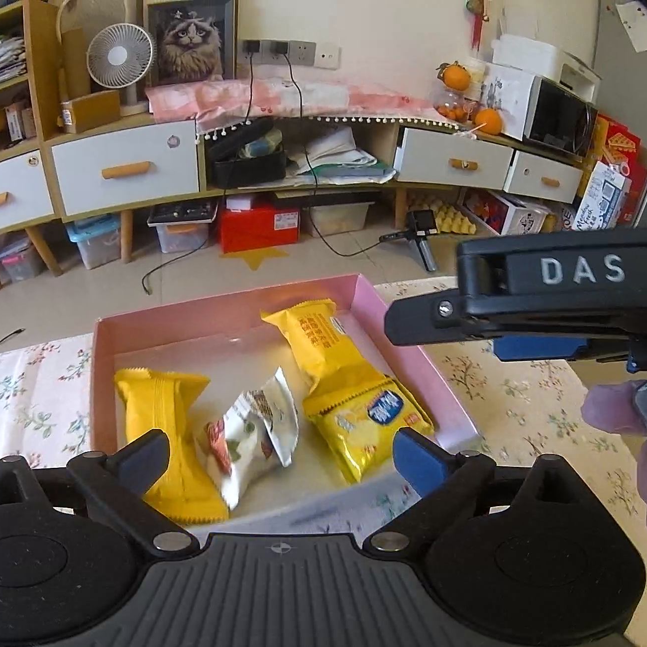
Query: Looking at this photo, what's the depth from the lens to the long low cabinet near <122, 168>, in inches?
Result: 30.8 in
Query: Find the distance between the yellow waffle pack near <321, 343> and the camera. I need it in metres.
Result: 0.286 m
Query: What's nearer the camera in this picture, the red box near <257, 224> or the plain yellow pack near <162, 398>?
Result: the plain yellow pack
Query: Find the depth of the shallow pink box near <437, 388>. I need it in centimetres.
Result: 27.1 cm
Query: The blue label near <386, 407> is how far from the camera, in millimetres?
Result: 268 mm
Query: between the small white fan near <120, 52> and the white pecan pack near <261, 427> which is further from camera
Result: the small white fan
